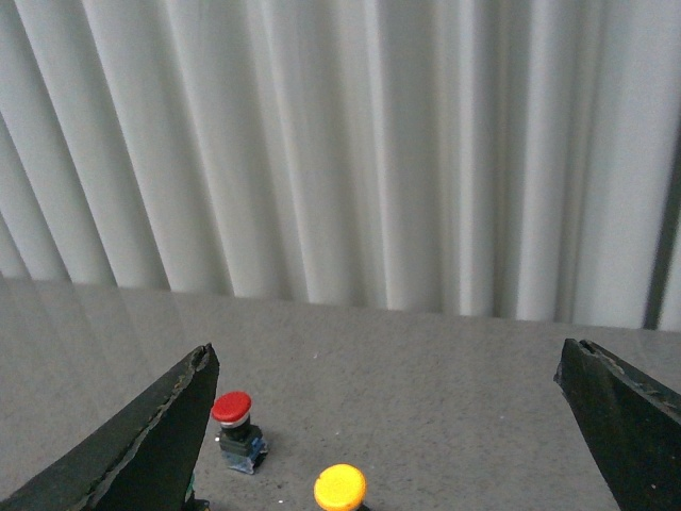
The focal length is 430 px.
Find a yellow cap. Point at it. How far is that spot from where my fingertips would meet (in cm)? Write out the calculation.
Where the fingertips would meet: pixel (374, 355), depth ≈ 10.0 cm
Yellow cap: pixel (342, 483), depth ≈ 31.4 cm
Ahead = object depth − fingertip depth = 31.4 − 10.0 = 21.4 cm
Right of the fingertips ≈ -0.7 cm
Down from the fingertips ≈ 14.4 cm
Total distance = √(ahead² + right² + down²) = √(21.4² + (-0.7)² + 14.4²) = 25.8 cm
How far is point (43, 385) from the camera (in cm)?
60.6
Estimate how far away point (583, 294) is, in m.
0.60
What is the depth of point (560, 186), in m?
0.55
